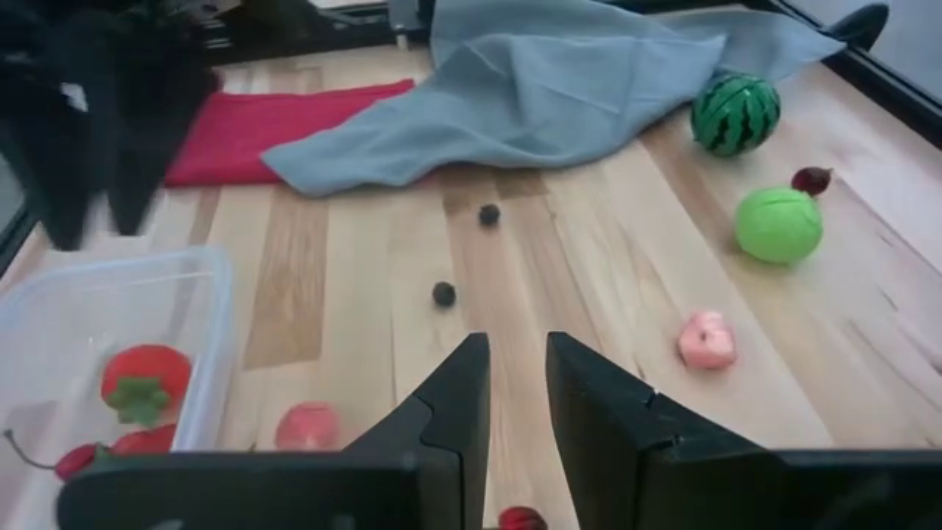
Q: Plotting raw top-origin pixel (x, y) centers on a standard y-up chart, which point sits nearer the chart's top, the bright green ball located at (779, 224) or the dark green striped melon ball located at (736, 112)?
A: the bright green ball
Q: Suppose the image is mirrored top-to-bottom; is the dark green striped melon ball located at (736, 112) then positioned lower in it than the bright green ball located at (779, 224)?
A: yes
